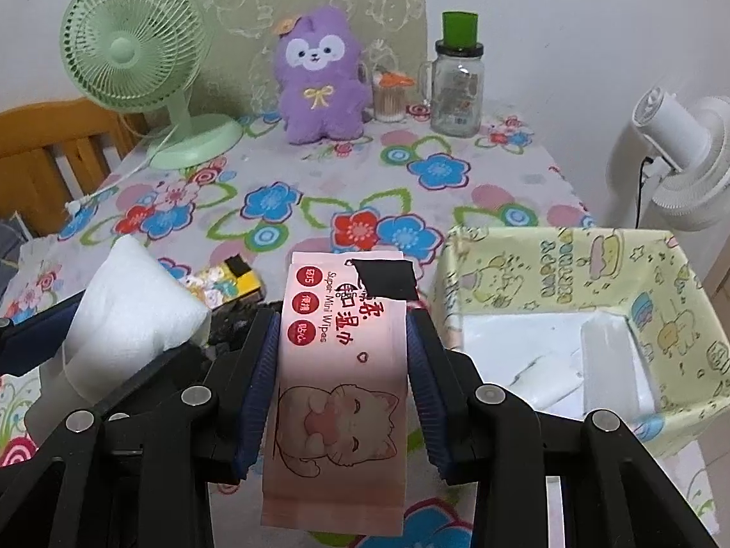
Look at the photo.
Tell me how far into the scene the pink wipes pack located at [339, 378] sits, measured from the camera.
108 mm
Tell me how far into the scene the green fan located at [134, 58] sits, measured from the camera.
432 mm
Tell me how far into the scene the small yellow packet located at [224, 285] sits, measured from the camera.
346 mm
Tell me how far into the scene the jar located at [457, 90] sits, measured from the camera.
537 mm
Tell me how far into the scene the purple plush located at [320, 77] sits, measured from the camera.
561 mm
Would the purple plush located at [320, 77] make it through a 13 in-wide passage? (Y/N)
Y
